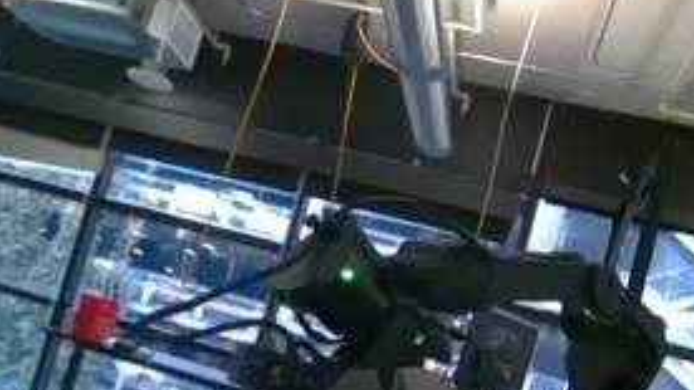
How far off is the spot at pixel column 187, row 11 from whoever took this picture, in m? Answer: 4.918 metres
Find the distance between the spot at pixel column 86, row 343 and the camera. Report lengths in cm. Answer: 465.9 centimetres
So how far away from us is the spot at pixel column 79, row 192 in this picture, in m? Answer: 5.057 metres
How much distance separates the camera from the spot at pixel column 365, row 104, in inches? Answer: 194.2 inches
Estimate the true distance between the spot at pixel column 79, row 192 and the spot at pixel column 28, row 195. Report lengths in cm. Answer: 33.9 centimetres
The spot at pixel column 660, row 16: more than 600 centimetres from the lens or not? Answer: no
